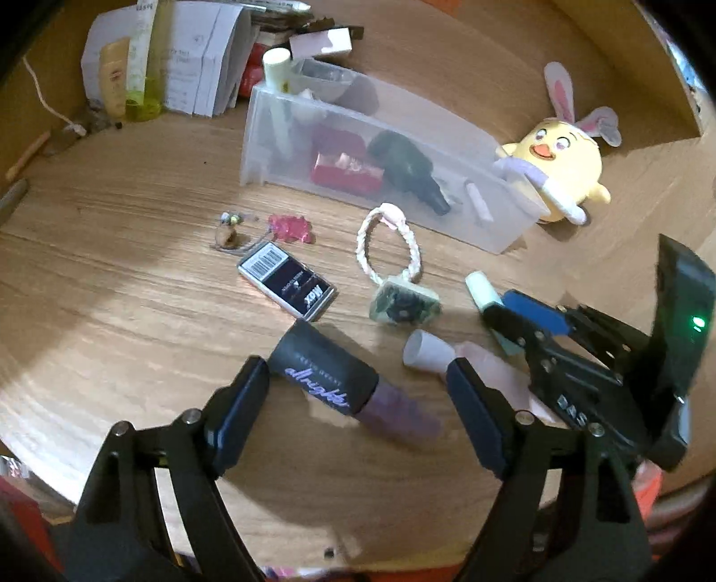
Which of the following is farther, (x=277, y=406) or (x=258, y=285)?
(x=258, y=285)

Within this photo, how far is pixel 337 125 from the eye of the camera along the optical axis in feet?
0.493

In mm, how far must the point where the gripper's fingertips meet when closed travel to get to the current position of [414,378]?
40

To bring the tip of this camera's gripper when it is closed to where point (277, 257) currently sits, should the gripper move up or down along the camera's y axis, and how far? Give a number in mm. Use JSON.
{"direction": "up", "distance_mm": 53}

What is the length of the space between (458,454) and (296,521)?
9.4 cm

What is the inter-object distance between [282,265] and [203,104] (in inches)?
8.79

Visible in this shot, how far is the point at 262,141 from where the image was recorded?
15.8 centimetres

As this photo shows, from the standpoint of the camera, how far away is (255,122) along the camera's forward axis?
0.143 m

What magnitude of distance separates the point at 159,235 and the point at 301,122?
0.114 m

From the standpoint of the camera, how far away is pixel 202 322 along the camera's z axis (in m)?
0.122

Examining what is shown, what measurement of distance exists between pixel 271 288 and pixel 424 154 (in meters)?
0.131

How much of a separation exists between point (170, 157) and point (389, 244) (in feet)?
0.664

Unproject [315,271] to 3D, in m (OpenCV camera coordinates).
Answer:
(-0.026, -0.011, 0.165)

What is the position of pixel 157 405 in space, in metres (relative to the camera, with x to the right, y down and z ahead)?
(-0.090, 0.052, 0.092)

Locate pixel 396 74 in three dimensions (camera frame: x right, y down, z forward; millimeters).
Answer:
(58, -319, 314)

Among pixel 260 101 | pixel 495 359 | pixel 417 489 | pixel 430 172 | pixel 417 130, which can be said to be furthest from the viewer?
pixel 417 130

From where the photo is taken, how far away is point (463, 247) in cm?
24.1

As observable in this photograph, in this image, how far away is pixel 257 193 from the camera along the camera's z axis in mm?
185

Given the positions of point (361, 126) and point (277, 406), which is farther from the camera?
point (361, 126)

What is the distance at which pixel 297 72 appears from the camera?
21.4cm

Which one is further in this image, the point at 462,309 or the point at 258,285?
the point at 462,309

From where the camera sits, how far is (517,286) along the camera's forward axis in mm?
242

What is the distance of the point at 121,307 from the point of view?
10.6 cm

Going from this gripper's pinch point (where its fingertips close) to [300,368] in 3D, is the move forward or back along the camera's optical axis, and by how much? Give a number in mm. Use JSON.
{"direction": "back", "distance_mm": 24}

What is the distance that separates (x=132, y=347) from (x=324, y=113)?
0.554 feet

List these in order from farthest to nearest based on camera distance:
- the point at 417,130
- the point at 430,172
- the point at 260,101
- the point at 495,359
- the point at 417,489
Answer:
the point at 417,130, the point at 430,172, the point at 495,359, the point at 260,101, the point at 417,489

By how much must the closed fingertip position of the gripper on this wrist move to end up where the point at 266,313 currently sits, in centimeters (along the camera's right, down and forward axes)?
(-4.7, -2.2, 0.8)
